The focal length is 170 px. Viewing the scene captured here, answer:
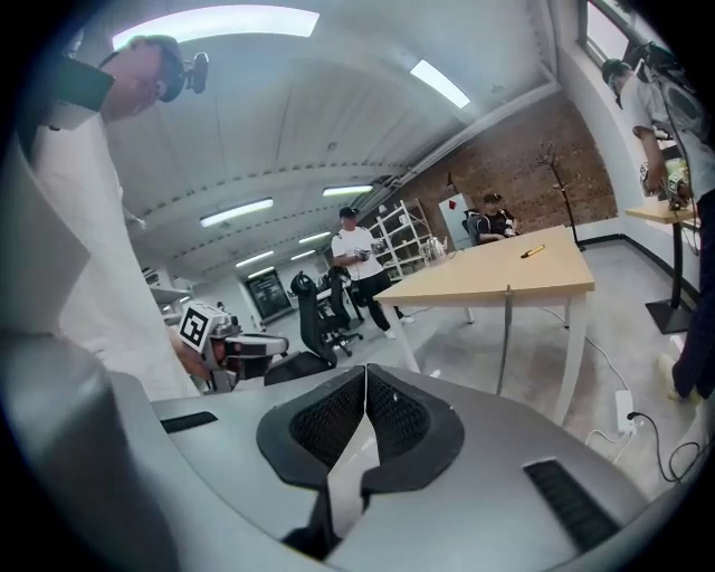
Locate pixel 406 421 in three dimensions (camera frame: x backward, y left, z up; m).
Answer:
(-0.065, -0.022, -0.063)

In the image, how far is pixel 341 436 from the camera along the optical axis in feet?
0.242

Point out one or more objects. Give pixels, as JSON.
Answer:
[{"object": "table", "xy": [503, 274]}, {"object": "broom handle", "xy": [506, 336]}]

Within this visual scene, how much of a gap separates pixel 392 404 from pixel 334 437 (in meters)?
0.035

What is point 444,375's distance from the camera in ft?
3.102

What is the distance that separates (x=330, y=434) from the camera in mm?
68

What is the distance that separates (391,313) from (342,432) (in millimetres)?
795

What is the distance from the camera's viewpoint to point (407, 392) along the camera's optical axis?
0.069 m

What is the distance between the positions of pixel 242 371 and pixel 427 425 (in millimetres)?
310

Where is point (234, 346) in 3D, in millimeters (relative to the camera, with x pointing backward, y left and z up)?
(-219, 194, -92)

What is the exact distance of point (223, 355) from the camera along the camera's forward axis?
214 mm

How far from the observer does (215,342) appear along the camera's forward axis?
209 millimetres

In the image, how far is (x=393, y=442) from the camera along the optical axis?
68mm

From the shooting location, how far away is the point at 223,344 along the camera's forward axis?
21.4cm

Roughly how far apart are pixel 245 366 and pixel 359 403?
25.5cm
